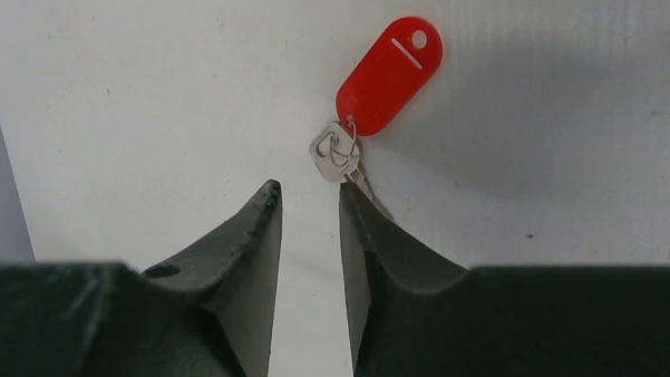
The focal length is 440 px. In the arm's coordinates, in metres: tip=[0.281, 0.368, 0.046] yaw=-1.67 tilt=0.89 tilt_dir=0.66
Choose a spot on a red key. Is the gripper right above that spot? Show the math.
Red key: pixel (390, 77)
Spot straight below the gripper: (358, 171)
Error right in the image ~ 0.014 m
Error up in the image ~ 0.038 m
Image right, in the arm's axes = (cos(yaw), sin(yaw)) = (cos(-1.67), sin(-1.67)) = (-0.099, -0.995)
Image up, in the arm's axes = (-sin(yaw), cos(yaw)) = (0.995, -0.099)
Move = error right * image right + error up * image up = 0.014 * (-0.099, -0.995) + 0.038 * (0.995, -0.099) = (0.036, -0.018) m
Goal = tip + move = (0.281, 0.368) + (0.036, -0.018) = (0.317, 0.350) m
Length of the move = sqrt(0.036**2 + (-0.018)**2) = 0.040 m
Lined up (within 0.02 m)? 0.040 >= 0.02, so no
